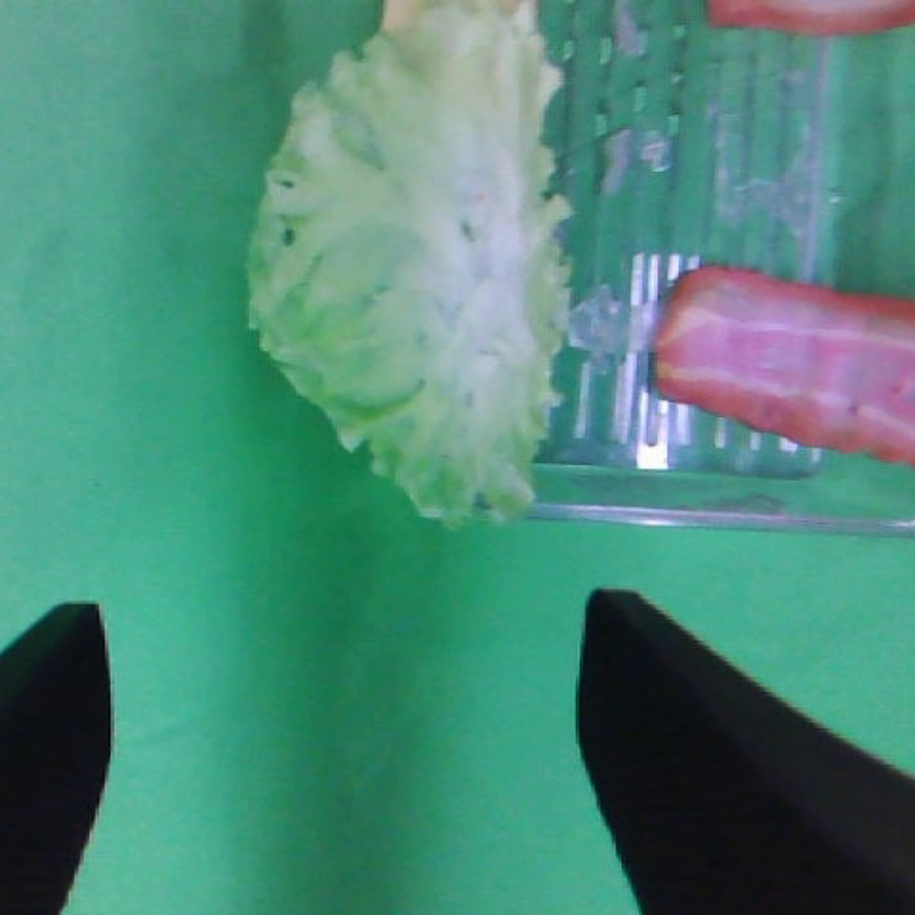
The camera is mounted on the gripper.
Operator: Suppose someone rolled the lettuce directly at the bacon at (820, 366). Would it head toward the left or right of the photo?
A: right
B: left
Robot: A: right
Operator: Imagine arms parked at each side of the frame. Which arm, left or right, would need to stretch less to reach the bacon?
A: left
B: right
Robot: B: right
